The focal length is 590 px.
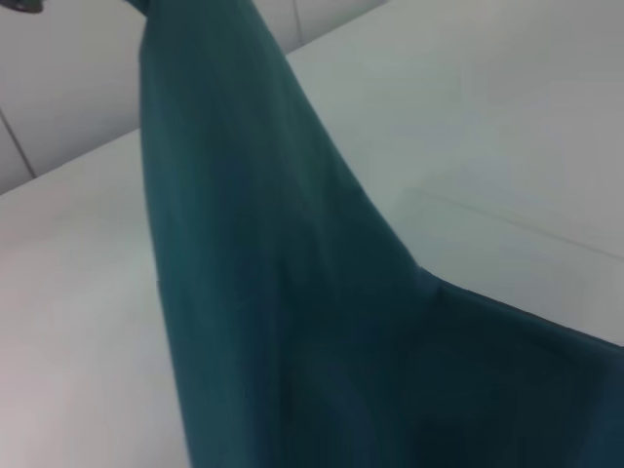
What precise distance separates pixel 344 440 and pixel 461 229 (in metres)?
0.178

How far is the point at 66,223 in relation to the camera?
53.8cm

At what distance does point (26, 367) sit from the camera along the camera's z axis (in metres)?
0.385

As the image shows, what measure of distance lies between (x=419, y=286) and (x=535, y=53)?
0.377 m

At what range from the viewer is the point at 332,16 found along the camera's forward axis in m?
0.828

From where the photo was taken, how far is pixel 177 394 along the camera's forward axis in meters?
0.331

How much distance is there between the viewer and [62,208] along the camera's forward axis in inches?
22.30

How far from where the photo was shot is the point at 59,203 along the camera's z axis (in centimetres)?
57.6

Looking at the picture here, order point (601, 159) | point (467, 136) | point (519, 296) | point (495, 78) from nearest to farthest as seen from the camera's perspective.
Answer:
point (519, 296) → point (601, 159) → point (467, 136) → point (495, 78)

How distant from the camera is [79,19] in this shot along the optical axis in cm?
62.4

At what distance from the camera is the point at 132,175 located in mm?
592

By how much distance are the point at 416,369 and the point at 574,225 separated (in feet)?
0.499

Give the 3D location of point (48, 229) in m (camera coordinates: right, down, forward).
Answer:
(-0.242, -0.006, 0.537)

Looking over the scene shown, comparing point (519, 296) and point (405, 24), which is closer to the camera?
point (519, 296)

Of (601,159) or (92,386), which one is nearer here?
(92,386)

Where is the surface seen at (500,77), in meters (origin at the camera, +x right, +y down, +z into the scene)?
(0.180, -0.157, 0.585)

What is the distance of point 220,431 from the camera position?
0.297 meters

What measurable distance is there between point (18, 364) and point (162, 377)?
0.112 metres

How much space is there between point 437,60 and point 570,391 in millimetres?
467

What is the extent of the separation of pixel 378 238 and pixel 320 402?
5.04 inches

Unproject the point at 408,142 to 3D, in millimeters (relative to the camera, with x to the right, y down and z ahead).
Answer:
(79, -82, 519)

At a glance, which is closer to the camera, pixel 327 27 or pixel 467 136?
pixel 467 136

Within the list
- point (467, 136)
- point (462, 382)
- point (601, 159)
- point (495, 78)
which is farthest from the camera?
point (495, 78)
